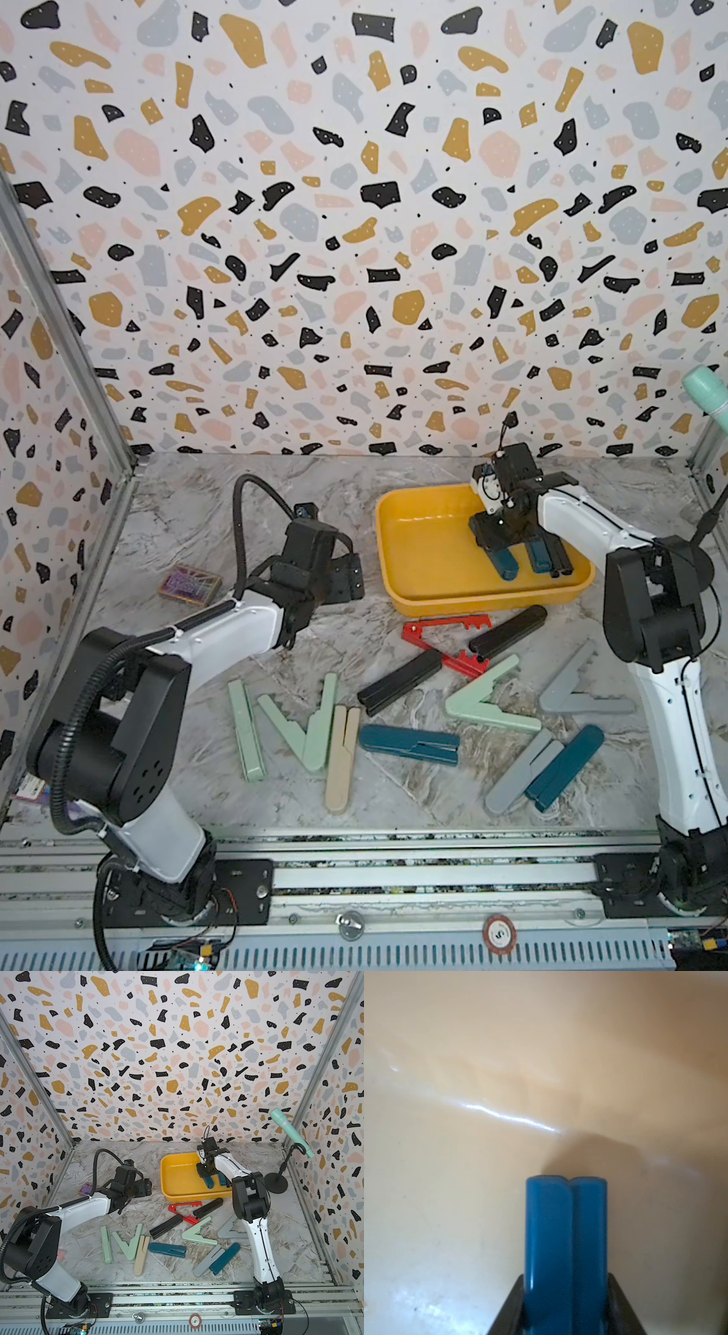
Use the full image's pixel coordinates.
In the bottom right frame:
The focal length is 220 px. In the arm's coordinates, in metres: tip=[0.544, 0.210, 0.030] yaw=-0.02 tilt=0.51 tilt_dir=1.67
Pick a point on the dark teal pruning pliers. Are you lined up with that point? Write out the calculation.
Dark teal pruning pliers: at (566, 1224)
Going straight down, the gripper lands at: (568, 1286)
Gap right in the image: about 0.000 m
Gap up in the image: about 0.030 m
Image right, in the arm's axes = (cos(yaw), sin(yaw)) = (cos(-0.02), sin(-0.02)) = (1.000, -0.020)
Image up, in the arm's axes = (-sin(yaw), cos(yaw)) = (0.020, 1.000)
Move = gap right * image right + gap up * image up = 0.000 * (1.000, -0.020) + 0.030 * (0.020, 1.000) = (0.001, 0.030) m
New position = tip + move = (0.544, 0.210) + (0.001, 0.030) = (0.545, 0.240) m
Length of the move = sqrt(0.001^2 + 0.030^2) = 0.030 m
Lined up (within 0.02 m)? 0.030 >= 0.02, so no
